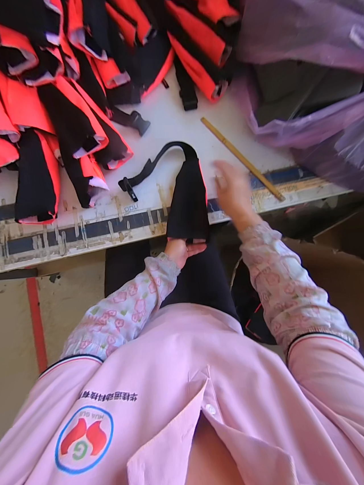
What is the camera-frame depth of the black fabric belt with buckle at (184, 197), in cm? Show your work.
Opposite edges: (147, 161), (208, 239)
Real size across the view: about 26.5 cm
Size in pixels = sqrt((208 - 147)^2 + (239 - 161)^2) = 99 px
Focal length: about 170 px
Distance from the camera = focal length * real size / size in pixels = 170 * 26.5 / 99 = 45.5 cm
